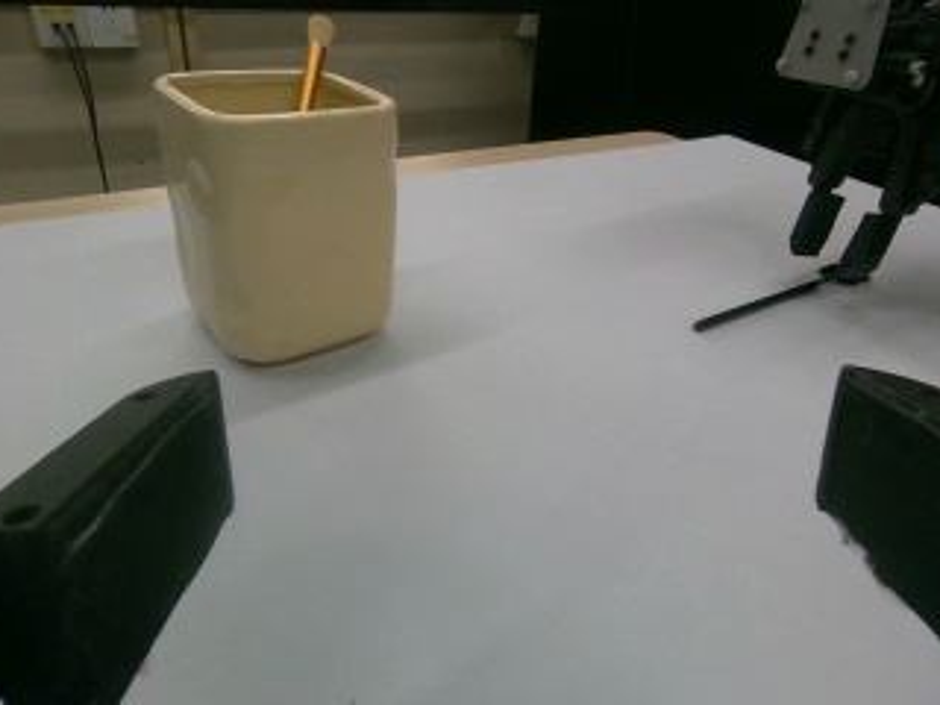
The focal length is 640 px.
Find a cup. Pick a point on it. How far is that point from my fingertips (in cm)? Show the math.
Where the fingertips would meet: at (516, 394), depth ≈ 11.4 cm
Cup: at (280, 174), depth ≈ 23.8 cm
Ahead = object depth − fingertip depth = 23.8 − 11.4 = 12.4 cm
Right of the fingertips ≈ -7.8 cm
Down from the fingertips ≈ -7.4 cm
Distance = √(ahead² + right² + down²) = √(12.4² + (-7.8)² + (-7.4)²) = 16.4 cm
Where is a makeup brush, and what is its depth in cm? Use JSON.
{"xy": [306, 95], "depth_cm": 29.5}
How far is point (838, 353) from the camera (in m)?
0.339
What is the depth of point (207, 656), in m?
0.175
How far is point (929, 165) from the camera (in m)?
0.327
